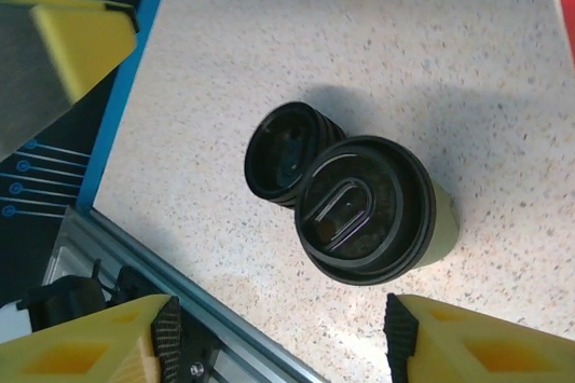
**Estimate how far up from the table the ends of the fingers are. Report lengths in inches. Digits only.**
10.1

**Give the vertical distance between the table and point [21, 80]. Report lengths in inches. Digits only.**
11.2

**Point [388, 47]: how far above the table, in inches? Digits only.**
0.0

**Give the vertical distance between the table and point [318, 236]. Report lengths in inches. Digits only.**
4.7

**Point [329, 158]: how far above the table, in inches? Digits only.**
4.8

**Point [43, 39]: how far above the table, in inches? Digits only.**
11.1

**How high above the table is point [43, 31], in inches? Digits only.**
11.2

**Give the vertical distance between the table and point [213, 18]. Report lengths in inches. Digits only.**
0.0

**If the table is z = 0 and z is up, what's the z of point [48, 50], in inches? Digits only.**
11.0

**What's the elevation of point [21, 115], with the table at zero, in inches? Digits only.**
11.0

